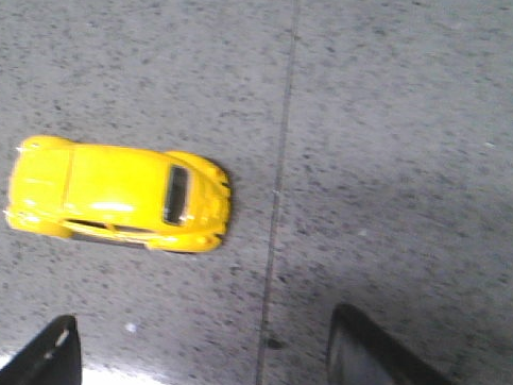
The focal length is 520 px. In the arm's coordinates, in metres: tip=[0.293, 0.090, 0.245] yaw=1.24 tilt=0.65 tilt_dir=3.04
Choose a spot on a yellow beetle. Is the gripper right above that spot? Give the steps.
Yellow beetle: at (156, 200)
Where the gripper would land: (261, 350)
Gap right in the image: about -0.039 m
Gap up in the image: about 0.063 m
Image right, in the arm's axes = (cos(yaw), sin(yaw)) = (cos(1.24), sin(1.24)) = (0.325, 0.946)
Image up, in the arm's axes = (-sin(yaw), cos(yaw)) = (-0.946, 0.325)
Move = gap right * image right + gap up * image up = -0.039 * (0.325, 0.946) + 0.063 * (-0.946, 0.325) = (-0.072, -0.016) m
New position = tip + move = (0.293, 0.090) + (-0.072, -0.016) = (0.221, 0.074) m
Length of the move = sqrt((-0.072)^2 + (-0.016)^2) = 0.074 m
Lined up (within 0.02 m)? 0.074 >= 0.02, so no
